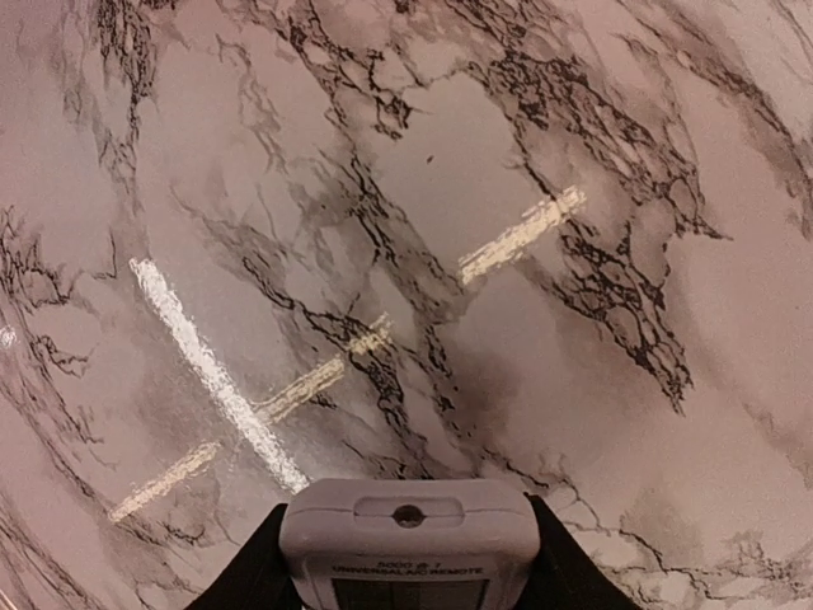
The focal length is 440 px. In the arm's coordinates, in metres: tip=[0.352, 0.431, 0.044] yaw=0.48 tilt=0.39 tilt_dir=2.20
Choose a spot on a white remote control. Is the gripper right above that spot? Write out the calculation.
White remote control: at (376, 545)
Going straight down, the gripper lands at: (406, 521)
Offset right in the image ≈ -0.003 m
Offset up in the image ≈ 0.015 m (measured in the arm's xy plane; from this camera angle, the point appears below the landing spot)
Image right, in the arm's axes = (cos(yaw), sin(yaw)) = (cos(0.48), sin(0.48)) = (0.887, 0.462)
Image up, in the arm's axes = (-sin(yaw), cos(yaw)) = (-0.462, 0.887)
Move = offset right · image right + offset up · image up = -0.003 · (0.887, 0.462) + 0.015 · (-0.462, 0.887) = (-0.010, 0.012) m
Target = tip + move = (0.352, 0.431) + (-0.010, 0.012) = (0.342, 0.443) m
Length of the move = √((-0.010)² + 0.012²) = 0.016 m
Lined up (within 0.02 m)? 0.016 < 0.02, so yes
